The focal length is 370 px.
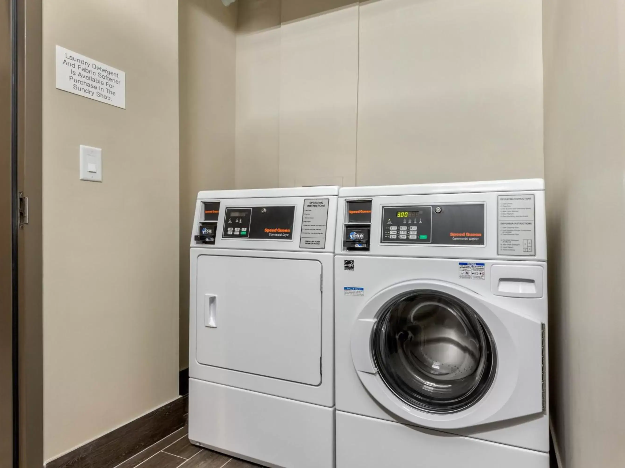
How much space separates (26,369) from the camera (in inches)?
47.9

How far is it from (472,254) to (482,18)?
1.38 m

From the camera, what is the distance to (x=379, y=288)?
127cm

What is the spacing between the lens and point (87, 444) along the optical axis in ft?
4.52

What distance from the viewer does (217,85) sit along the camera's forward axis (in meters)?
2.32

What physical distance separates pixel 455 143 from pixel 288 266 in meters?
1.13

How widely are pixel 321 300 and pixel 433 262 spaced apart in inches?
16.6

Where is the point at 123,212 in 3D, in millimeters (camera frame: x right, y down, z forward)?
(-766, -89, 1518)

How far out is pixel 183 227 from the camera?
202 centimetres

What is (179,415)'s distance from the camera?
1.75 meters

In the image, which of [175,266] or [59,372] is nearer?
[59,372]

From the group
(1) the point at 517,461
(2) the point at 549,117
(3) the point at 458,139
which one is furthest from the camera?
(3) the point at 458,139

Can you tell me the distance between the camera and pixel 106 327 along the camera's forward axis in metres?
1.46

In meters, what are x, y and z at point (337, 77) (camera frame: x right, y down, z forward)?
(0.15, -0.93, 2.20)

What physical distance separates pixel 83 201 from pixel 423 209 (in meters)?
1.22

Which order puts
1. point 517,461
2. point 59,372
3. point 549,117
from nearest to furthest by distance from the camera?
point 517,461 → point 59,372 → point 549,117

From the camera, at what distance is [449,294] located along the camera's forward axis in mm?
1149

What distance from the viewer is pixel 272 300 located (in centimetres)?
144

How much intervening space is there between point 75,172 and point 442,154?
166 cm

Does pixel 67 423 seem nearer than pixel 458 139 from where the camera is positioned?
Yes

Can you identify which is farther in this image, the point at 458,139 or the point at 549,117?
the point at 458,139

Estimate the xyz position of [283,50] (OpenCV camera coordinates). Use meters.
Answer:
(-0.18, -1.16, 2.35)

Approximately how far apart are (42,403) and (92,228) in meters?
0.61
